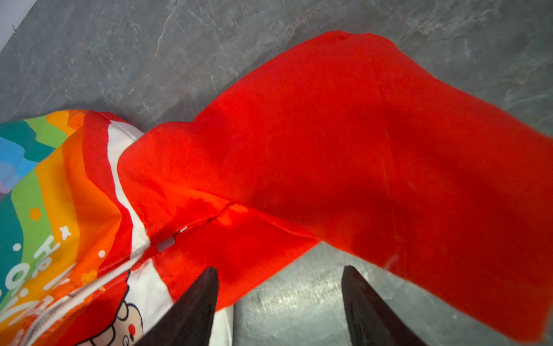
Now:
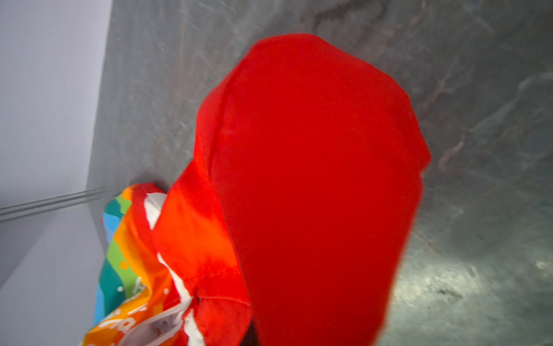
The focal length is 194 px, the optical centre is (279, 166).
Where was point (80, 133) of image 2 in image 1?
out of view
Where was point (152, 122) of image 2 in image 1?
[101, 94]
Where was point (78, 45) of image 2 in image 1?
out of view
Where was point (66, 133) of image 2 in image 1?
out of view
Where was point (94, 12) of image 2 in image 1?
out of view
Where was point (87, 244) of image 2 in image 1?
out of view
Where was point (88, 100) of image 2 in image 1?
out of view
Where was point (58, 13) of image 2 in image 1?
out of view
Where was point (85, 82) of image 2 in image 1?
out of view
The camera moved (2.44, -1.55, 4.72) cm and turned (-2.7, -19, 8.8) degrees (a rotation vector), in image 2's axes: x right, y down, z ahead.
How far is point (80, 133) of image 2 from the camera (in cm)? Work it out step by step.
In image 1: out of view, so can't triangulate
Depth ≈ 48.2 cm
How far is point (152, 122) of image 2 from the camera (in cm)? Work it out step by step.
In image 1: (101, 94)
Lens distortion: small
Corrected for the turn = (101, 94) rotated by (2.7, 19, -8.8) degrees = (186, 118)
Shift in x = 186 − 152 = 34 px
Pixels from centre = 186 − 279 = -93 px
Depth = (focal length × move right − pixels from centre × move ahead) ÷ shift = (194 × 2.44 − (-93) × 4.72) ÷ 34 = (473.36 − (-438.96)) ÷ 34 = 912.32 ÷ 34 = 26.8 cm
